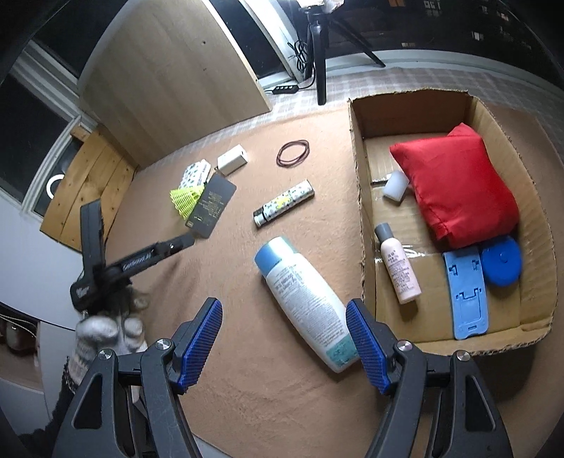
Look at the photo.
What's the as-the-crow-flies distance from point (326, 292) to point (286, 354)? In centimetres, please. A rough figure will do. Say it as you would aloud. Eight centimetres
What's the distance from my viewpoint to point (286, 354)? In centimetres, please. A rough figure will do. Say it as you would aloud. Twenty centimetres
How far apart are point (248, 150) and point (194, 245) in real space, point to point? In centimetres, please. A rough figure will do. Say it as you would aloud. Nineteen centimetres
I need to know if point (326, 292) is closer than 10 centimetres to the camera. No
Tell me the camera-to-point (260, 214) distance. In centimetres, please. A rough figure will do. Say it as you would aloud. Twenty-seven centimetres
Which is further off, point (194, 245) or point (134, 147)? Point (134, 147)
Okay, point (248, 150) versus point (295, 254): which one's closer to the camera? Point (295, 254)
